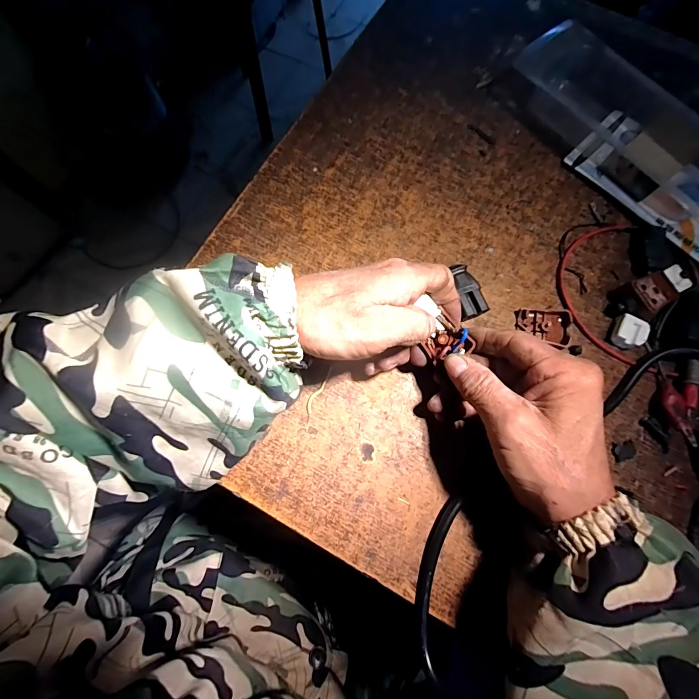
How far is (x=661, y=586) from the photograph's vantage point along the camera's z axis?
0.556ft

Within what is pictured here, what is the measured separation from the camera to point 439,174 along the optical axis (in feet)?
1.100

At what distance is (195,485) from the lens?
0.252 m

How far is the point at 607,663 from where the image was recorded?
0.179m

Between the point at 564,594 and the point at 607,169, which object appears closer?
the point at 564,594

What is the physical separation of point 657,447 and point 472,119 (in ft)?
1.096

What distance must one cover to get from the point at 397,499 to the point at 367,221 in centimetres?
23.5

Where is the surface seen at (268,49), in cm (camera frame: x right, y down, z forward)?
(-33.7, -124.5, 148.0)

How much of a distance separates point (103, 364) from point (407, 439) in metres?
0.207

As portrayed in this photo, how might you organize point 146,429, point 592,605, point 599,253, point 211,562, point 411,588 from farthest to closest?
point 211,562
point 599,253
point 411,588
point 146,429
point 592,605

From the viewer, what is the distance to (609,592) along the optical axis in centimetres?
17.1

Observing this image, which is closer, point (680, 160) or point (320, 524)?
point (320, 524)

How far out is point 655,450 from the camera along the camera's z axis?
0.278 metres

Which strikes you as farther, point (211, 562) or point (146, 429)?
point (211, 562)

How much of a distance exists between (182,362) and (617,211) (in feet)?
1.280

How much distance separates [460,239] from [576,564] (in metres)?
0.250

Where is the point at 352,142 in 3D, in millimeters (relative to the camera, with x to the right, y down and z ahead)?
(3, -199, 342)

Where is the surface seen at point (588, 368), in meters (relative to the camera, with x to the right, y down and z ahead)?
(0.138, 0.011, 0.206)

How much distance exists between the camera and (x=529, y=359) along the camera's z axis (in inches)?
8.84

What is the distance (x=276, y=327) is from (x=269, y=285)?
0.087 feet

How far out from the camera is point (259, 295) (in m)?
0.205

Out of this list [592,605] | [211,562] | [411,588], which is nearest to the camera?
[592,605]

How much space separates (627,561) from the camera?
0.174 m
